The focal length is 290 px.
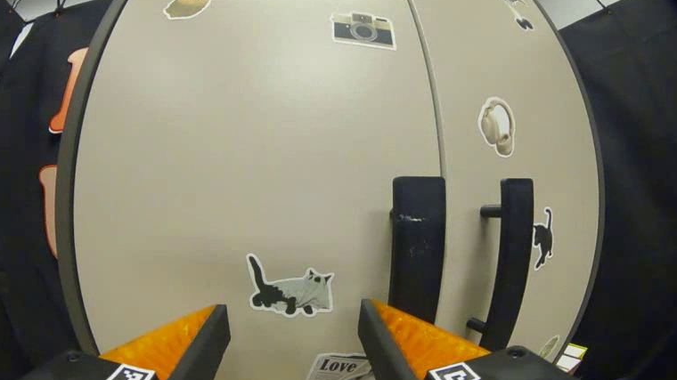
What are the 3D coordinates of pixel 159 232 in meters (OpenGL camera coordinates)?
(-0.103, -0.030, -0.141)

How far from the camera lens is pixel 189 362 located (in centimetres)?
7.5

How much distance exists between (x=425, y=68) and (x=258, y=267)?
0.629 ft

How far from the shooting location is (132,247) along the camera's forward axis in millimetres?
136

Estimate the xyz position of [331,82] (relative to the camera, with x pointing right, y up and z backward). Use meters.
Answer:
(-0.003, 0.079, -0.172)

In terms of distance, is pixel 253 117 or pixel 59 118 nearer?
pixel 253 117

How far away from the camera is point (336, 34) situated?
0.583 ft

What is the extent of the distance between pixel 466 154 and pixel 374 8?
15.0cm

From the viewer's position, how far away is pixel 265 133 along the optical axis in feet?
0.525

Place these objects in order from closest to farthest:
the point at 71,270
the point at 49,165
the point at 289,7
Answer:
the point at 71,270 → the point at 289,7 → the point at 49,165

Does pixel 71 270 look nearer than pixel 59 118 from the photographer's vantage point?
Yes

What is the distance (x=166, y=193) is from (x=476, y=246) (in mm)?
205

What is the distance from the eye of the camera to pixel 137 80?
0.144 metres

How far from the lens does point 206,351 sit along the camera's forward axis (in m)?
0.092

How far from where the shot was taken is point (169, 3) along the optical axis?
0.499 ft

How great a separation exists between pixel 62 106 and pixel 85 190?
0.686 metres

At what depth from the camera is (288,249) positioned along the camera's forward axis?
0.156 metres

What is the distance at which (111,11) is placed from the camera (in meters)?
0.136

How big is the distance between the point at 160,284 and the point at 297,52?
19.1 cm

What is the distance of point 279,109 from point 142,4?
0.573 ft

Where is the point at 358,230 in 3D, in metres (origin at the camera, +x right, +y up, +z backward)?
(0.012, -0.027, -0.166)

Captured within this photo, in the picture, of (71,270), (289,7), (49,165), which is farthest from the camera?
(49,165)
